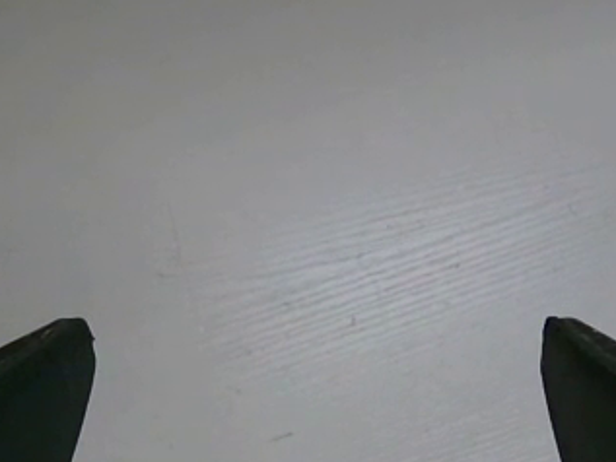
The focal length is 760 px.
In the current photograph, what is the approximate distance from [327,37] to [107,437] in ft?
0.805

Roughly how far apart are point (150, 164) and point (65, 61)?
0.074 m

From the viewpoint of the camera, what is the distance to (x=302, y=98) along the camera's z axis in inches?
16.60

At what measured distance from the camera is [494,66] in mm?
446

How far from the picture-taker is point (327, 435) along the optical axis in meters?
0.364

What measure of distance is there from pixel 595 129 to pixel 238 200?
0.707ft

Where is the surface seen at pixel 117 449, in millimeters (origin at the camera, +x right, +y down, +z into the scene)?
(-87, 100, 350)

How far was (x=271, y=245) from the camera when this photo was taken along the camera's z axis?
15.41 inches

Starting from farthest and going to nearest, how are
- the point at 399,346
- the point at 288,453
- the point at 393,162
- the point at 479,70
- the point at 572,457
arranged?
the point at 479,70 → the point at 393,162 → the point at 399,346 → the point at 288,453 → the point at 572,457

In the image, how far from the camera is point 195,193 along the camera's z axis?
395 mm

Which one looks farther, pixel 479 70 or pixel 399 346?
pixel 479 70

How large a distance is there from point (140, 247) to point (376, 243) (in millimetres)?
120

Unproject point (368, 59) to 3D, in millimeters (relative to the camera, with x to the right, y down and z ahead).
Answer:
(35, -98, 436)

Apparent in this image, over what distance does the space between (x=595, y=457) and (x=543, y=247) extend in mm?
309

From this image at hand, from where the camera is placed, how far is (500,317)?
0.396 metres

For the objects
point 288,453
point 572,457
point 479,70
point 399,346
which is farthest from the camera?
point 479,70

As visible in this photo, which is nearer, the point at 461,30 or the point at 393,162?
the point at 393,162

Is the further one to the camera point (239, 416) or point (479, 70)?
point (479, 70)

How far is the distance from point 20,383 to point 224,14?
34.3 cm

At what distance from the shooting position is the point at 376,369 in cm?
37.8

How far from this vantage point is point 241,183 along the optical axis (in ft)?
1.314

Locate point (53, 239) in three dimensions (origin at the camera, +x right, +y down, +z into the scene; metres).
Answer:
(-0.124, 0.004, 0.377)

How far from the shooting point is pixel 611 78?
17.95 inches
